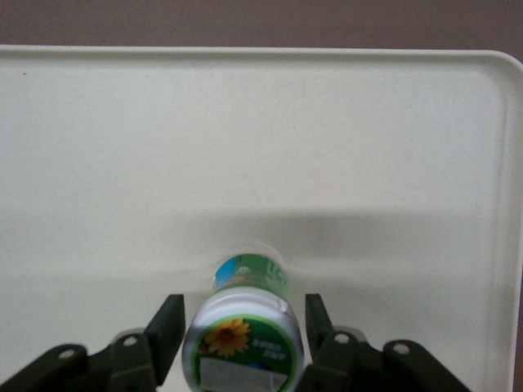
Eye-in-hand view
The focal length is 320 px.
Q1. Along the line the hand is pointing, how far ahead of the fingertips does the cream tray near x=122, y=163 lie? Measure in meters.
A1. roughly 0.066 m

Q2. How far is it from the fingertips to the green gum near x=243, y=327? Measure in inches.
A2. roughly 0.9 in

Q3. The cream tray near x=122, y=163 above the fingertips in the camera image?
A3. yes

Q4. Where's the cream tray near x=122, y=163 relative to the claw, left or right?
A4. left

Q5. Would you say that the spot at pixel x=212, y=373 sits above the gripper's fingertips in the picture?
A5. no

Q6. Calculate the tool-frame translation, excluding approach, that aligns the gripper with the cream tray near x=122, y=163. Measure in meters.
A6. 0.087 m to the left and 0.068 m up

